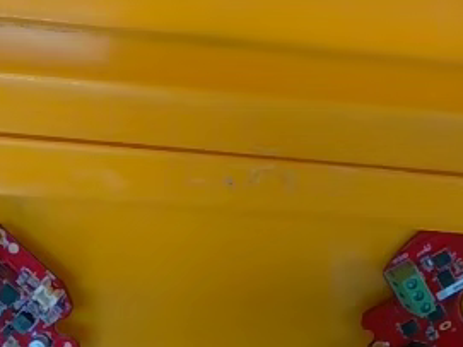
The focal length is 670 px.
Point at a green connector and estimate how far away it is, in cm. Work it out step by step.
Pixel: (405, 282)
Edge pixels: (396, 265), (426, 314)
Span in the image = √((426 - 396)² + (314 - 265)²) = 57 px
Actual span ≈ 2.1 cm
Depth = focal length · actual span / span in the image = 670 · 2.1 / 57 = 24.7 cm
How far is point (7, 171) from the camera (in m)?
0.16
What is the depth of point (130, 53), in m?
0.20
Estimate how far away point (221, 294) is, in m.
0.25
